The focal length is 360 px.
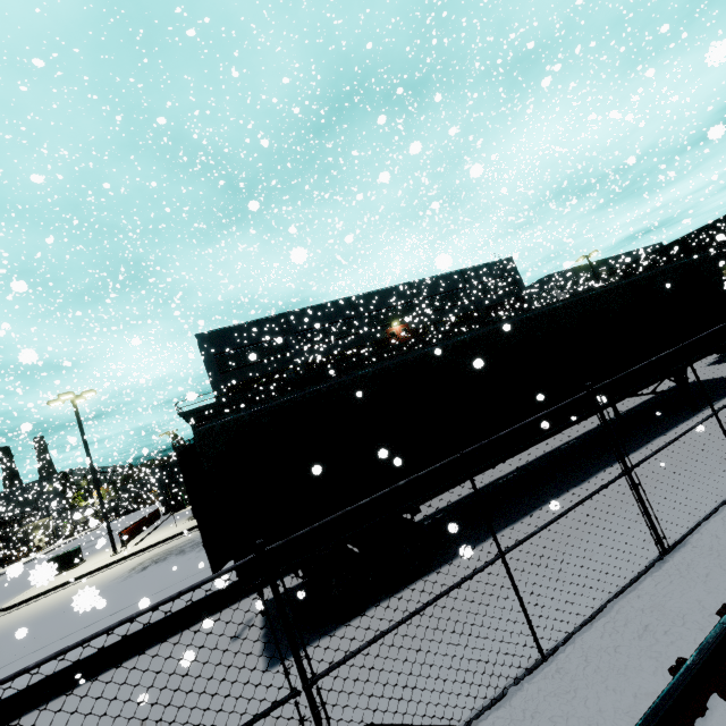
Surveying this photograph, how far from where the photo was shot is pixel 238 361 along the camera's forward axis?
115ft

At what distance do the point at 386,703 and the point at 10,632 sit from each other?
698 inches

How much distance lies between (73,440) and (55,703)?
16.7ft

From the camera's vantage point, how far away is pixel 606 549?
190 inches

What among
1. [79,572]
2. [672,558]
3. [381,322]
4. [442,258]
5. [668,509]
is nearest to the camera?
[442,258]

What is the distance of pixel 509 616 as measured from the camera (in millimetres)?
4270

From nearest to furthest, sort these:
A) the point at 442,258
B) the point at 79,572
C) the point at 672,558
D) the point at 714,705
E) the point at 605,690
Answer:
the point at 442,258 → the point at 714,705 → the point at 605,690 → the point at 672,558 → the point at 79,572

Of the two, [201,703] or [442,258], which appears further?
[201,703]

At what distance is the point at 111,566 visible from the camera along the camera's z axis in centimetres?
1903

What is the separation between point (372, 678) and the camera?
4.54 m

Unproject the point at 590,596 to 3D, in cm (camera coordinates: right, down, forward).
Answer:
(258, 264, 411)

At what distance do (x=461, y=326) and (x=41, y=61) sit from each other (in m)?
38.5

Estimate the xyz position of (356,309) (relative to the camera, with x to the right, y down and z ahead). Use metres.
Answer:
(-0.69, -5.96, 40.12)

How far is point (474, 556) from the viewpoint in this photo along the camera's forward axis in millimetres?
6625

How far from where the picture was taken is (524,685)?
10.6 ft

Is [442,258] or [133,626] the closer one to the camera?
[442,258]

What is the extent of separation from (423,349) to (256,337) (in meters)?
30.8

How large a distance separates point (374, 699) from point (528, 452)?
9.67m

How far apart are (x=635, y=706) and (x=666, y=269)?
11646 mm

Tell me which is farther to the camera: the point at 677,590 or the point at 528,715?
the point at 677,590

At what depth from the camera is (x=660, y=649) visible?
299 cm

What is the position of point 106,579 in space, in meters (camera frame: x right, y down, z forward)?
(-11.79, 9.92, 16.66)

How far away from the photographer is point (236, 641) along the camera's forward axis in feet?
22.5
